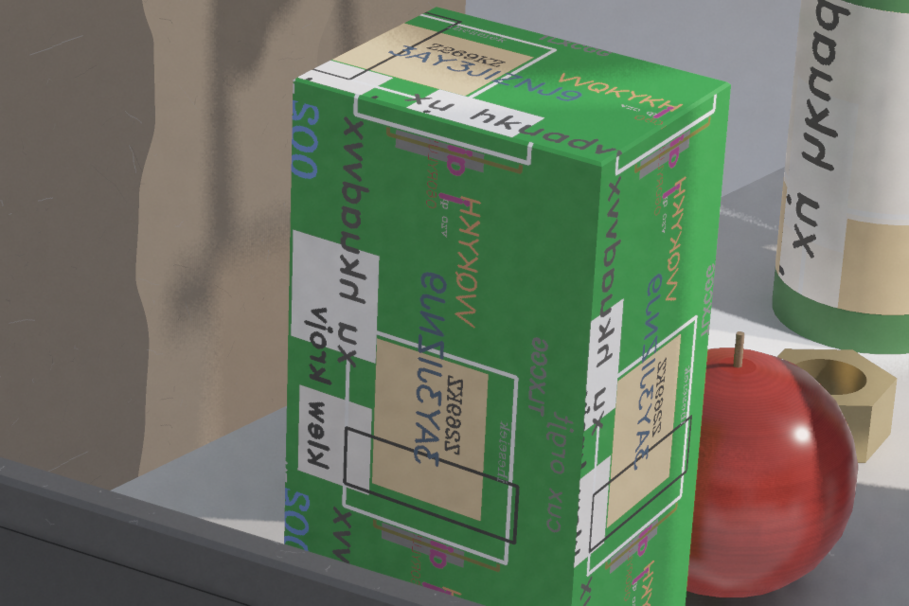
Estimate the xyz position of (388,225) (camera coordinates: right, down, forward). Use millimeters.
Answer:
(-16, -19, 740)

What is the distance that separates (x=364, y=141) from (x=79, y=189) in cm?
55.6

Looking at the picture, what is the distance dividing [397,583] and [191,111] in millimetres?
848

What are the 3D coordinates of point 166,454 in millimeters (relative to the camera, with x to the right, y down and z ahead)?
(-133, 70, 1375)

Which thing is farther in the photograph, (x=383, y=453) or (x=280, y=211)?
(x=280, y=211)

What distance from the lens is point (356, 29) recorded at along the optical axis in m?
1.38

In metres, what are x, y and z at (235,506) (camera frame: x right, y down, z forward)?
(-0.066, 0.061, 0.890)

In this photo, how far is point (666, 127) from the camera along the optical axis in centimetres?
72.4

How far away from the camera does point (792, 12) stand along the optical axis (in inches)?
138.69

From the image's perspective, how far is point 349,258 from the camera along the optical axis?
75.1cm

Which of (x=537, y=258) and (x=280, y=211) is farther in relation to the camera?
(x=280, y=211)

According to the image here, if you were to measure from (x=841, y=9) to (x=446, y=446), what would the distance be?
271mm

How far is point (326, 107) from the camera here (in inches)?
29.04

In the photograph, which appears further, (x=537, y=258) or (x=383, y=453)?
(x=383, y=453)

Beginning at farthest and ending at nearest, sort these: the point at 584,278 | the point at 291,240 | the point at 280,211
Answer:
the point at 280,211 > the point at 291,240 > the point at 584,278

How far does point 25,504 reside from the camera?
505 mm

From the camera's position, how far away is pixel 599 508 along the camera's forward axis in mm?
751

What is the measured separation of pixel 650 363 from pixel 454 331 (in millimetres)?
52

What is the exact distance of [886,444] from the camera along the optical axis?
94.2 cm

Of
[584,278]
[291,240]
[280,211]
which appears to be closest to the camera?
[584,278]

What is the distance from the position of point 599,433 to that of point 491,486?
33mm

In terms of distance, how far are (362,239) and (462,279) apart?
30 mm

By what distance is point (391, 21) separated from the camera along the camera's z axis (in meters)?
1.40
